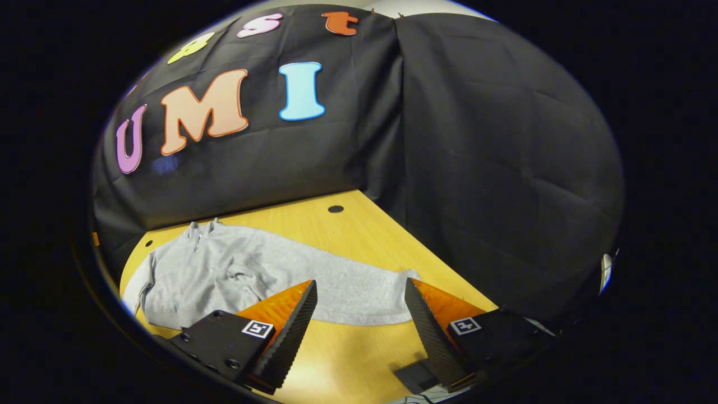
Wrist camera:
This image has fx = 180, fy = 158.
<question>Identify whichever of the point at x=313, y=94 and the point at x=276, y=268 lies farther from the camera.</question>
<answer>the point at x=313, y=94</answer>
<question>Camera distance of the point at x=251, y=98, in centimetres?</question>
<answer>45.4 cm</answer>
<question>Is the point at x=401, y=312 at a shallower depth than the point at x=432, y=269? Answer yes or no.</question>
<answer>yes</answer>
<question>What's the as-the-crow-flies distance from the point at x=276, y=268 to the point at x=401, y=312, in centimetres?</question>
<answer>27.3 cm</answer>
